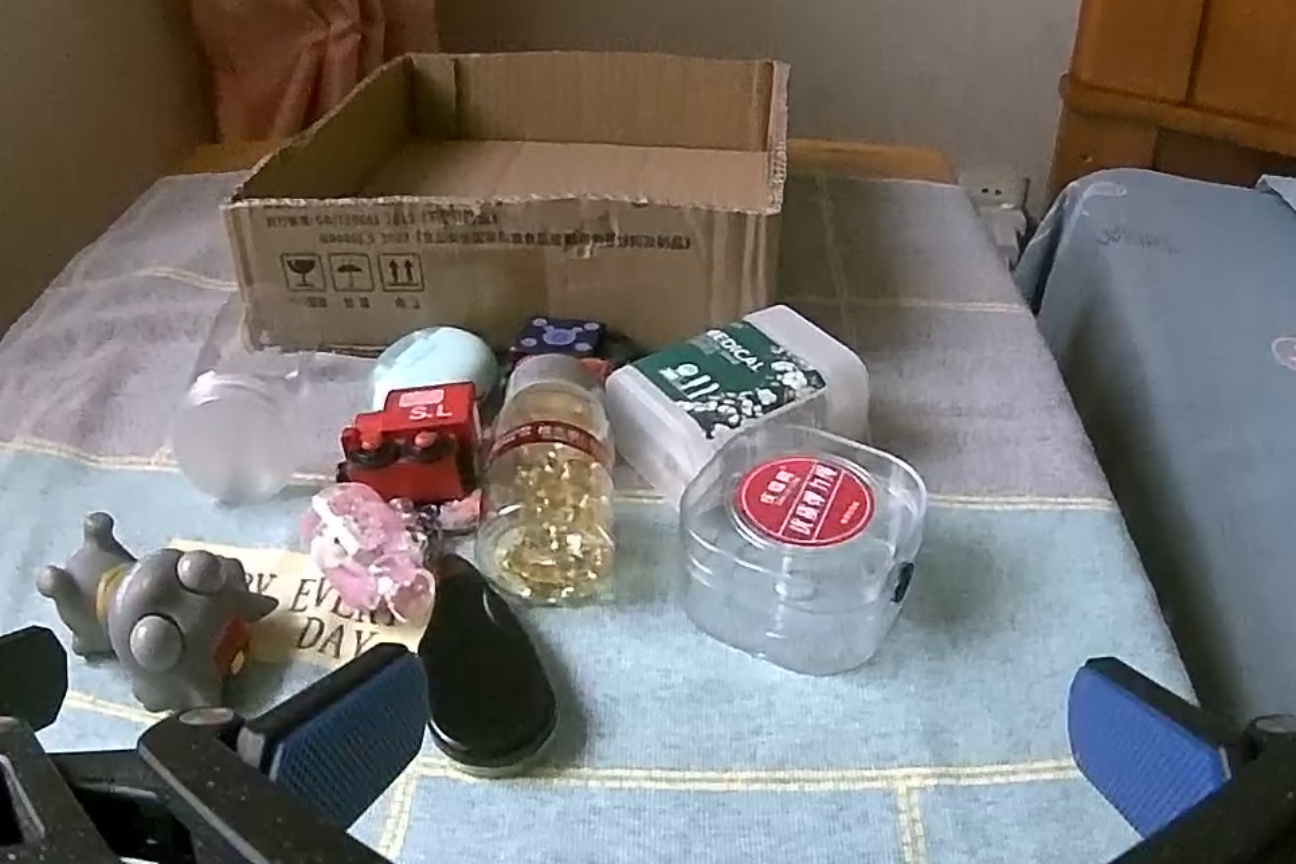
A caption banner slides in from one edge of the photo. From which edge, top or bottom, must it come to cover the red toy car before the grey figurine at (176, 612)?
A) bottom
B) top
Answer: B)
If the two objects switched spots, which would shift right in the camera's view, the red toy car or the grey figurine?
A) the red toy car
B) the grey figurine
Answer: B)
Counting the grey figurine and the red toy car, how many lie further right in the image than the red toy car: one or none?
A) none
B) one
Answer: A)
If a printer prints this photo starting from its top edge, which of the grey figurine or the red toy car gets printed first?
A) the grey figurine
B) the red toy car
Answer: B)
